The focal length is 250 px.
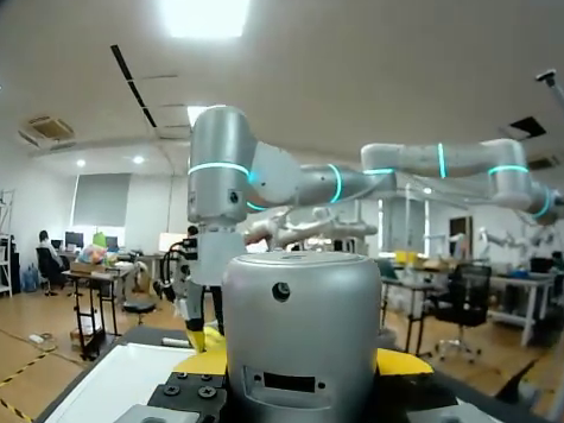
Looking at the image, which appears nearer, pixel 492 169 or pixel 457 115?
pixel 492 169

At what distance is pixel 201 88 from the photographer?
245.0 cm

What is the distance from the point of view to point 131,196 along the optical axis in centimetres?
423.5

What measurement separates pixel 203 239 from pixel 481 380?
2.195 meters

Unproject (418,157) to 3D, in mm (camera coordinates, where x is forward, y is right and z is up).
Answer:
(608, 368, 159)

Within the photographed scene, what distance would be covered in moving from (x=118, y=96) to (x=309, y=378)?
331.3 cm

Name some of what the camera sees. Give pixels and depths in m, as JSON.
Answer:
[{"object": "probe", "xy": [305, 366], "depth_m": 0.059}]

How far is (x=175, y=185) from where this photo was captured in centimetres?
445.3

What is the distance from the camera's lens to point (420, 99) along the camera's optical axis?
2.280 m

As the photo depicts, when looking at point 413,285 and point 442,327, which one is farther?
point 442,327

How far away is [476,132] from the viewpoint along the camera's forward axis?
8.462 ft

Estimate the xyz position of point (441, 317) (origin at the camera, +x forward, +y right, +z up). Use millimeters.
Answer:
(1865, 1490, -971)

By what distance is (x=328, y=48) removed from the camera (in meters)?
1.813

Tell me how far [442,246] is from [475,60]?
12.800 ft

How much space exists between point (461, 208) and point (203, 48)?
4.934 m

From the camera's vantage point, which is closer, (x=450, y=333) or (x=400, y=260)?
(x=450, y=333)

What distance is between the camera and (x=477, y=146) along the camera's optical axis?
0.512 metres

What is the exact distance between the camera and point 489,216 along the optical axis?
3483 mm
